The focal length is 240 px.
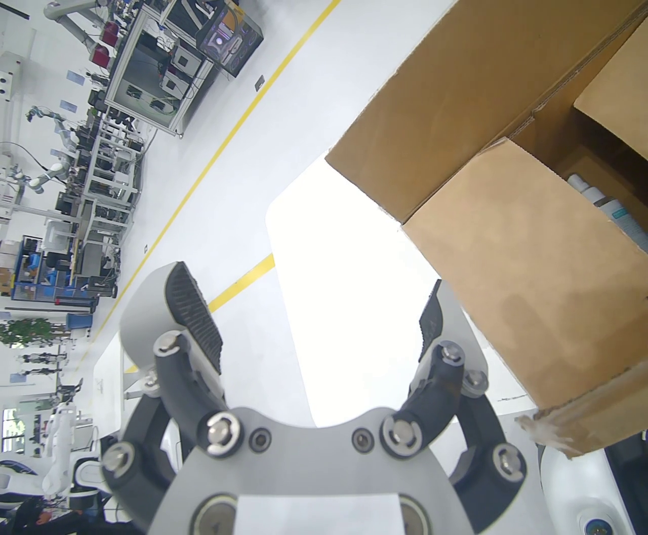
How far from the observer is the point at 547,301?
0.579 ft

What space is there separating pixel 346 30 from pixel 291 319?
1.890 m

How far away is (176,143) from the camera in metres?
3.203

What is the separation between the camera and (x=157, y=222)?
3.287 metres

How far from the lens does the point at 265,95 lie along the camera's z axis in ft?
6.430

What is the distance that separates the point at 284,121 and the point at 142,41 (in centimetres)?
231.7

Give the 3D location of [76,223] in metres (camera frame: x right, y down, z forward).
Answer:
(-4.282, -0.830, 4.095)

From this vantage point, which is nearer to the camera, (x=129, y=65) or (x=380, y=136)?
(x=380, y=136)

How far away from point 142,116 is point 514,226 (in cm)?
385.9

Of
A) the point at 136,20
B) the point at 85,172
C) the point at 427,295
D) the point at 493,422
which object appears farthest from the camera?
the point at 85,172

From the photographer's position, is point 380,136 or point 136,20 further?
point 136,20

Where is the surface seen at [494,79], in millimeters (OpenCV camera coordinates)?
(141, -149, 176)

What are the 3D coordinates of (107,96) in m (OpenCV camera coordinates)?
(-2.278, -1.902, 2.451)

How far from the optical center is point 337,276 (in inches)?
20.06

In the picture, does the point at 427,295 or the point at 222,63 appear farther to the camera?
the point at 222,63

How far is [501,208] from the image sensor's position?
20.5 centimetres

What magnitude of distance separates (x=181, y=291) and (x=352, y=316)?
40.3cm

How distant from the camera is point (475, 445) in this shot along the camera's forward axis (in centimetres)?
6.8

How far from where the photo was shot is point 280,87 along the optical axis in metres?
1.837

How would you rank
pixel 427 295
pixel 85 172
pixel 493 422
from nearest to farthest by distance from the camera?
pixel 493 422 < pixel 427 295 < pixel 85 172

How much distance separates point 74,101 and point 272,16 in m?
4.208

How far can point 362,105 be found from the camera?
130.8 cm

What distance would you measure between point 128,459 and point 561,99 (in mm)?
366
